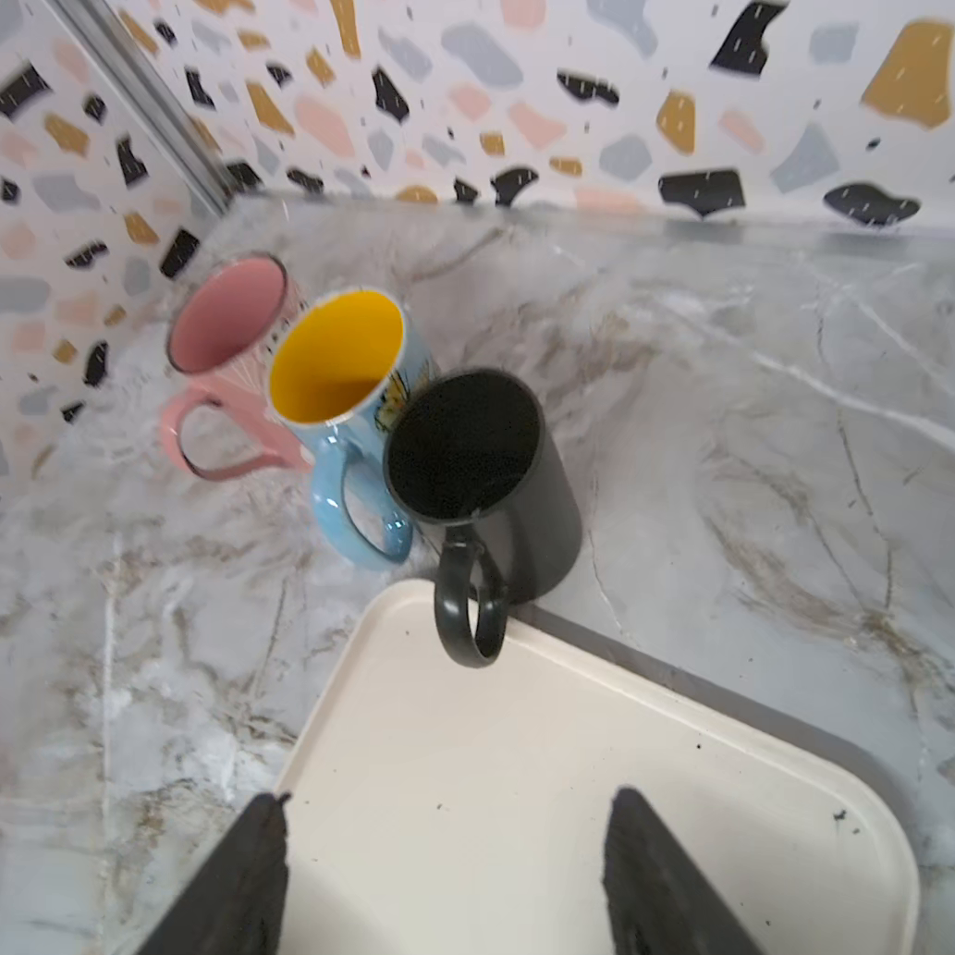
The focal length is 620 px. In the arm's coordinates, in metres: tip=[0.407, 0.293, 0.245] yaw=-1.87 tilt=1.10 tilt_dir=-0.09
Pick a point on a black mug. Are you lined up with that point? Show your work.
Black mug: pixel (473, 471)
Where the gripper would land if lowered straight down: (637, 882)
Error right in the picture ≈ -0.051 m
Error up in the picture ≈ 0.184 m
Picture right, in the arm's axes = (cos(yaw), sin(yaw)) = (cos(-1.87), sin(-1.87)) = (-0.295, -0.956)
Picture up, in the arm's axes = (-sin(yaw), cos(yaw)) = (0.956, -0.295)
Move = error right * picture right + error up * picture up = -0.051 * (-0.295, -0.956) + 0.184 * (0.956, -0.295) = (0.191, -0.006) m
Goal = tip + move = (0.407, 0.293) + (0.191, -0.006) = (0.598, 0.287) m
Length of the move = sqrt(0.191^2 + (-0.006)^2) = 0.191 m
Lined up (within 0.02 m)? 0.191 >= 0.02, so no
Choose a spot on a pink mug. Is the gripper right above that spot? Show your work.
Pink mug: pixel (233, 321)
Where the gripper would land if lowered straight down: (637, 882)
Error right in the picture ≈ -0.194 m
Error up in the picture ≈ 0.296 m
Picture right, in the arm's axes = (cos(yaw), sin(yaw)) = (cos(-1.87), sin(-1.87)) = (-0.295, -0.956)
Picture up, in the arm's axes = (-sin(yaw), cos(yaw)) = (0.956, -0.295)
Move = error right * picture right + error up * picture up = -0.194 * (-0.295, -0.956) + 0.296 * (0.956, -0.295) = (0.340, 0.098) m
Goal = tip + move = (0.407, 0.293) + (0.340, 0.098) = (0.747, 0.391) m
Length of the move = sqrt(0.340^2 + 0.098^2) = 0.354 m
Lined up (within 0.02 m)? 0.354 >= 0.02, so no
